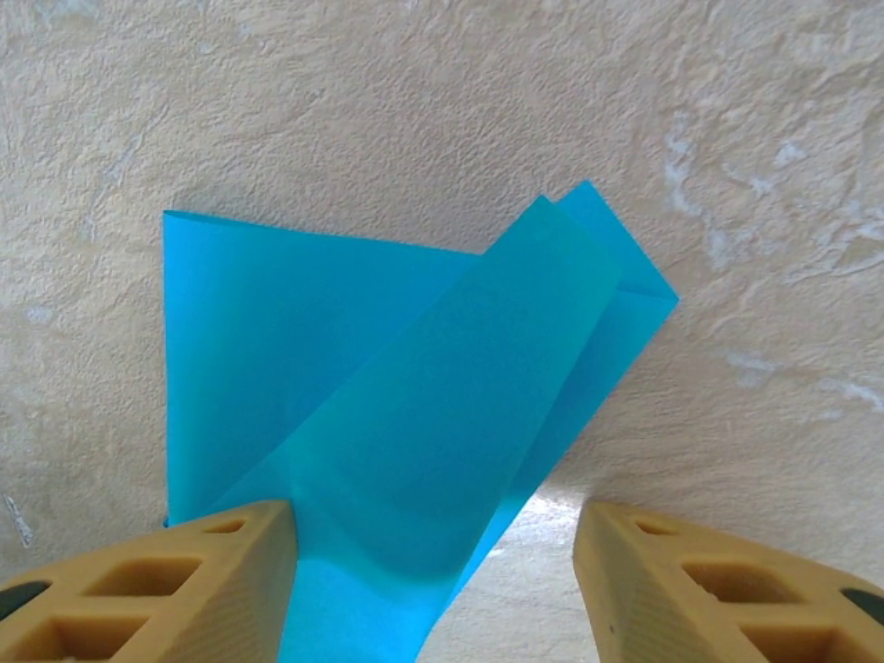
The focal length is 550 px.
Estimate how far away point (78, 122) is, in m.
0.081
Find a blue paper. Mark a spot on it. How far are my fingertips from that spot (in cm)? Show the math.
Where the fingertips would meet: pixel (442, 524), depth ~ 9.4 cm
Blue paper: pixel (391, 387), depth ~ 8.5 cm
Ahead = object depth - fingertip depth = 8.5 - 9.4 = -0.9 cm
Right of the fingertips ~ -0.8 cm
Down from the fingertips ~ -2.5 cm
Total distance = sqrt(ahead**2 + right**2 + down**2) = sqrt((-0.9)**2 + (-0.8)**2 + (-2.5)**2) = 2.8 cm
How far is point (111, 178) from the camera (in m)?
0.083
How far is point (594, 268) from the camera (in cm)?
7.6
